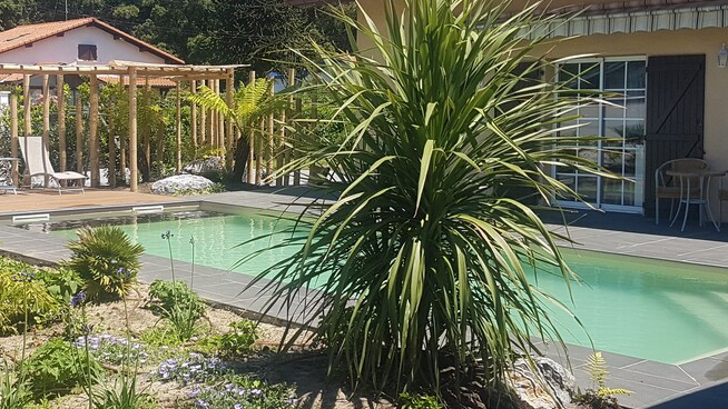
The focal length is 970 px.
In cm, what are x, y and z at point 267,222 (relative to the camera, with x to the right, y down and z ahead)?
(-139, 26, 1387)

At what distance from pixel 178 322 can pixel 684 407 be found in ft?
10.2

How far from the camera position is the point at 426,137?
5012 mm

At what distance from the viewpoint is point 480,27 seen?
5.43 metres

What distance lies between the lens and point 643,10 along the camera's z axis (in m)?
13.5

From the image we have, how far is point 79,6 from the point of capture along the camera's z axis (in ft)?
164

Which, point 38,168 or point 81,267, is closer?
point 81,267

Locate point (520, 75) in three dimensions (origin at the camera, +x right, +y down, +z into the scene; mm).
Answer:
(810, -682, 5189)

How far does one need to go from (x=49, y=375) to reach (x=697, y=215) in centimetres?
1070

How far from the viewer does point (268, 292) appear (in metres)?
7.84

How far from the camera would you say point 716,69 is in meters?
13.4

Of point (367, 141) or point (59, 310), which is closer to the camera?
point (367, 141)

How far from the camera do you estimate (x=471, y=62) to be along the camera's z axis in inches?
200

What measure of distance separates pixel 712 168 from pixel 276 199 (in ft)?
20.7

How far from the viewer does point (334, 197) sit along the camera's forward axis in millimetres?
5775

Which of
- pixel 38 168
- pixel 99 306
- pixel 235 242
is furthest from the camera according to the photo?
pixel 38 168

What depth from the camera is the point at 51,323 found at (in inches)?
261

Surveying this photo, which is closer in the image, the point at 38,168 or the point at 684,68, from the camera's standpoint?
the point at 684,68

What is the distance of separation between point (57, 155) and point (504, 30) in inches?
652

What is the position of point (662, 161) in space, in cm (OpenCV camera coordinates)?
(415, -61, 1417)

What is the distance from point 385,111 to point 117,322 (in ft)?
9.33

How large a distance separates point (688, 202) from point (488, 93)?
876 centimetres

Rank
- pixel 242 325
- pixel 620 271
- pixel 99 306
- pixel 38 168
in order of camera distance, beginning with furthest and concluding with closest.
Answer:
pixel 38 168
pixel 620 271
pixel 99 306
pixel 242 325
